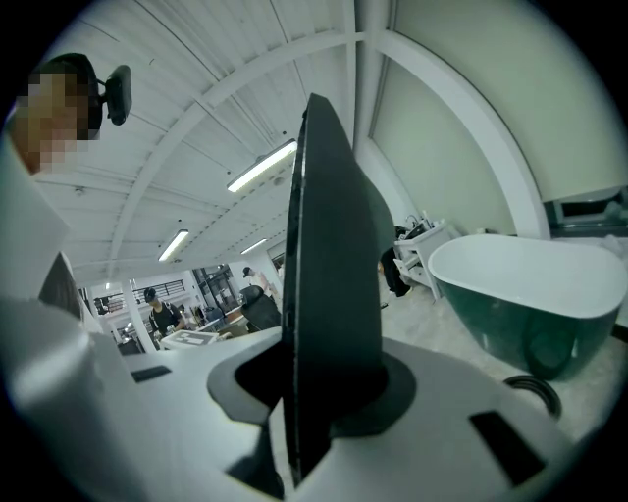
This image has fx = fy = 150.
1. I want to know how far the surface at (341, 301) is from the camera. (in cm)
Around 6.1 centimetres
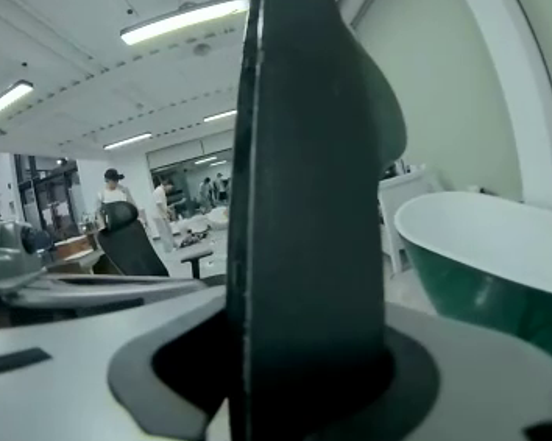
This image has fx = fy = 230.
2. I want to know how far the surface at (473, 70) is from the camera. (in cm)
Around 102.2 centimetres
